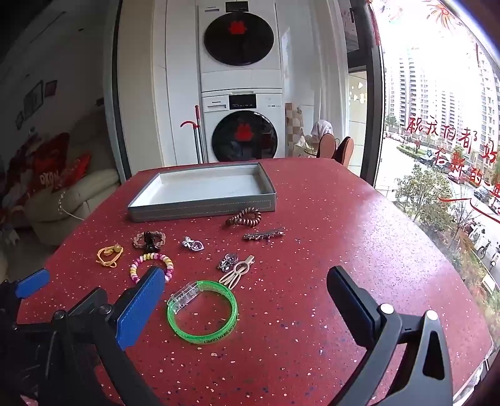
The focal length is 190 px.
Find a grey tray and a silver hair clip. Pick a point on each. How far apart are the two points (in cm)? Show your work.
Grey tray: at (221, 189), depth ~ 45.4 cm
Silver hair clip: at (195, 245), depth ~ 27.6 cm
Difference in the image plane ~ 10.6 cm
Depth difference = 45.4 - 27.6 = 17.8 cm
Distance = sqrt(difference in the image plane**2 + depth difference**2) = sqrt(10.6**2 + 17.8**2) = 20.7 cm
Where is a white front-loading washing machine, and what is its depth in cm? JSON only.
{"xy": [250, 55], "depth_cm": 104.1}
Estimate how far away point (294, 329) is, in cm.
16.4
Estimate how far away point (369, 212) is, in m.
0.337
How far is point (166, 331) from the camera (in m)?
0.163
